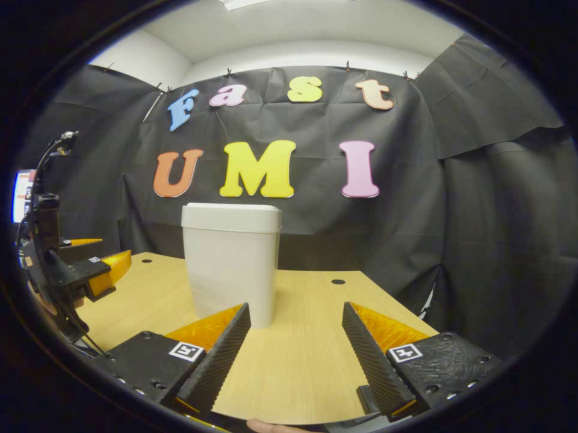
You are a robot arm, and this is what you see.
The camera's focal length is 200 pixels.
- Quick one: depth of the spot at x=168, y=255? I need it in centimeters.
- Roughly 86.3 centimetres from the viewpoint.
- Distance of the spot at x=171, y=317 from the lens? I need it in centimeters.
- Close to 33.6 centimetres.
- Distance of the spot at x=389, y=107 from the lens? I need it in centimeters.
- Looks like 75.4 centimetres.
